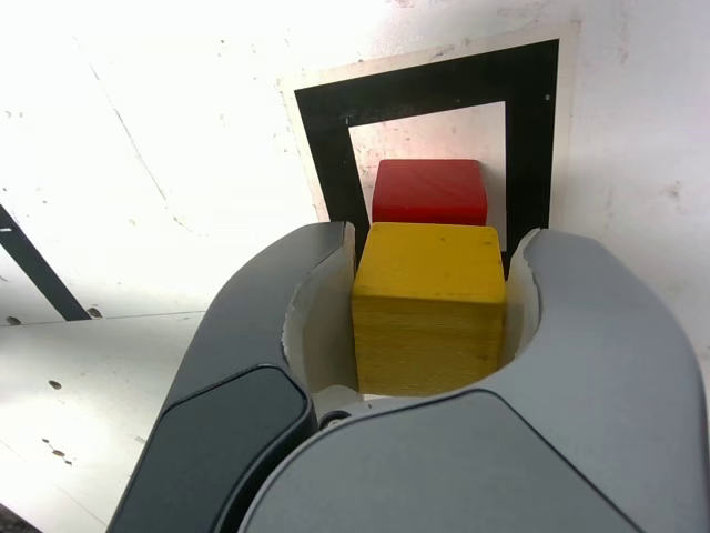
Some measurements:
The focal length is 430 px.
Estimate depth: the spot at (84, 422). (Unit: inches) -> 13.9
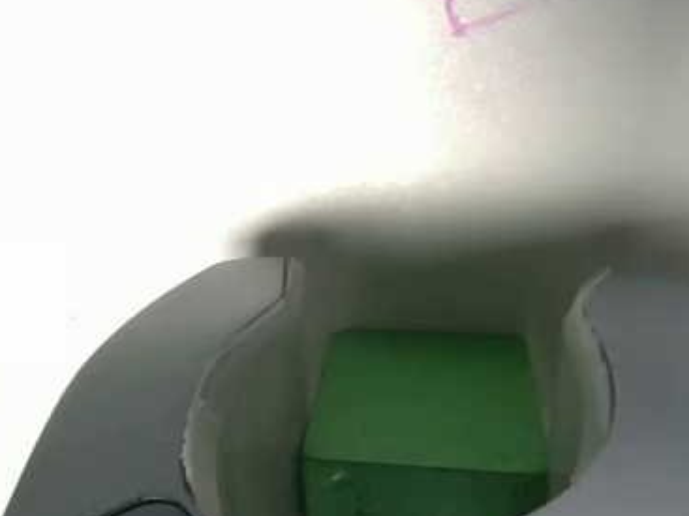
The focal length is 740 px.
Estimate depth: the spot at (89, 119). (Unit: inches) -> 5.4
